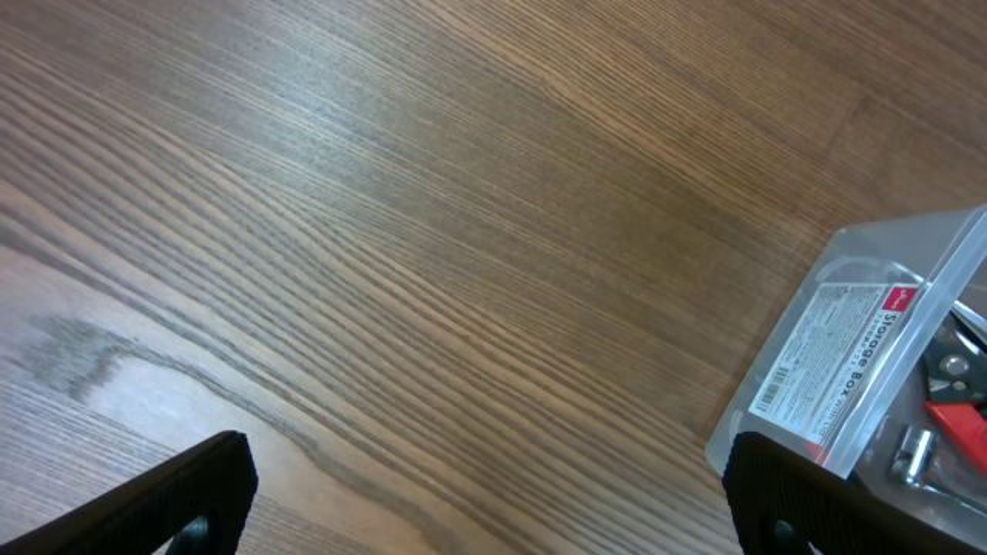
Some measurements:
Relative to the hand, does the container located at x=892, y=272 fall on the left or right? right
Is the white label sitting left or right of the fingertips? right
What is the forward (approach-axis) distance from the jaw tips to the white label, in cm? 12.3 centimeters
Forward distance along the approach axis, fingertips to the container located at x=892, y=272, in cm? 13.7 centimeters
